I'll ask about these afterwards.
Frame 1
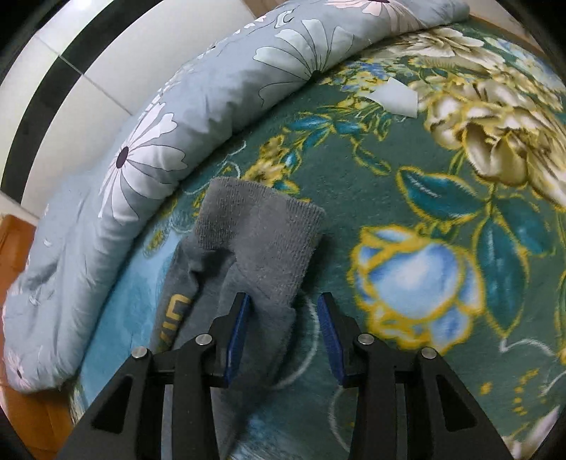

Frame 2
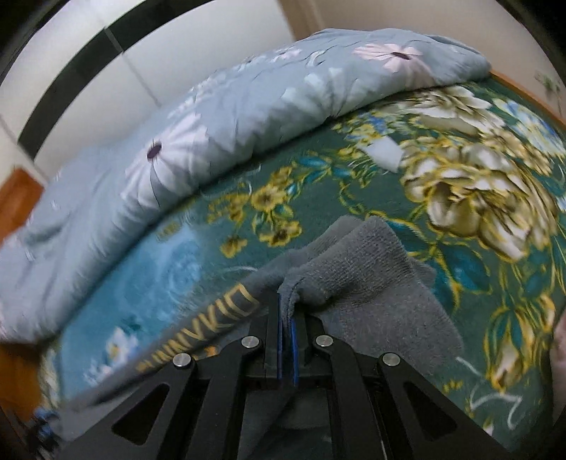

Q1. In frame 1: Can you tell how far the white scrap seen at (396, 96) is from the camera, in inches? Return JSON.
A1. {"estimate_in": 5.6}

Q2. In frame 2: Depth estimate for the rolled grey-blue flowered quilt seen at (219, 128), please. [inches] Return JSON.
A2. {"estimate_in": 10.1}

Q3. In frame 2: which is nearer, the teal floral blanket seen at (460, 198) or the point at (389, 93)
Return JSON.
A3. {"estimate": "teal floral blanket seen at (460, 198)"}

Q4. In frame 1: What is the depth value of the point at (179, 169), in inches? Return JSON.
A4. {"estimate_in": 8.6}

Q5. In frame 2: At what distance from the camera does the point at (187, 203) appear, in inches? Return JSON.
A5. {"estimate_in": 11.9}

